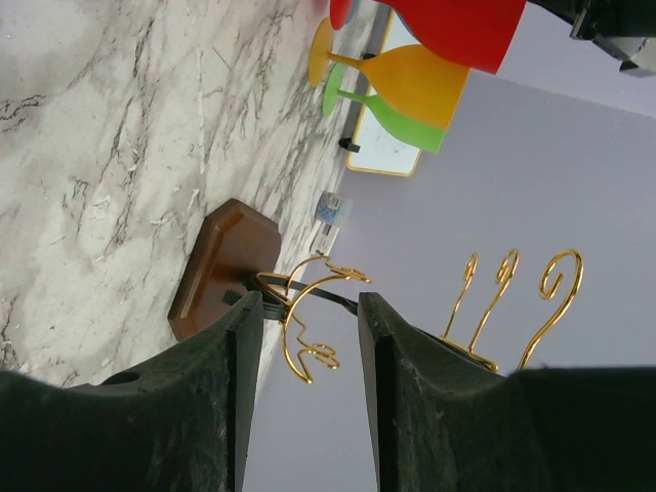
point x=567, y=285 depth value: 79.9 centimeters
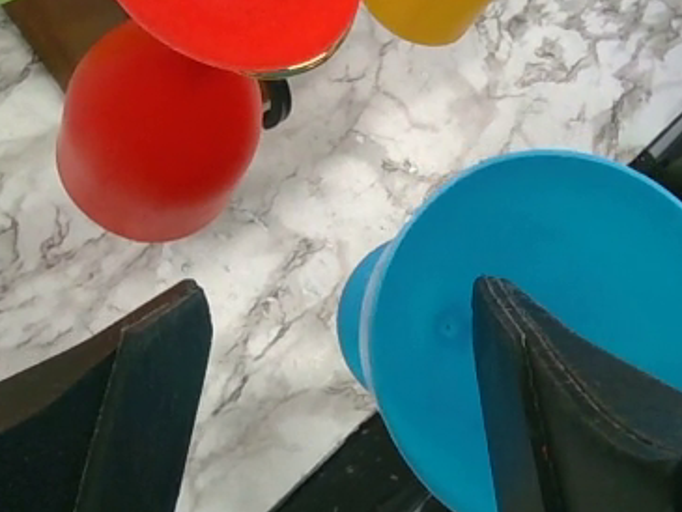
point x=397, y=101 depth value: 53.9 centimeters
